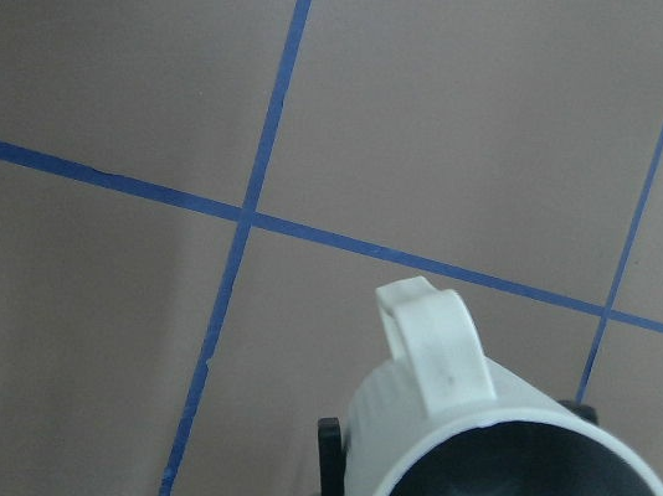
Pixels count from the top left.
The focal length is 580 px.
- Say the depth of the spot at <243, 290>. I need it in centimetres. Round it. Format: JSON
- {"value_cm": 39}
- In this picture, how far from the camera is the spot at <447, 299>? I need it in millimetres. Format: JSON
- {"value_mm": 167}
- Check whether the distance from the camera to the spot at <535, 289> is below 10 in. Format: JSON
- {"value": false}
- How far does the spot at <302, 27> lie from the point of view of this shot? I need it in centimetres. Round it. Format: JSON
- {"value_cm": 38}
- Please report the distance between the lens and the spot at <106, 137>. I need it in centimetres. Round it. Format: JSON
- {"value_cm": 34}
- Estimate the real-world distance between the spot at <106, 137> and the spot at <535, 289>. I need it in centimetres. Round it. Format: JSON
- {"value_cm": 38}
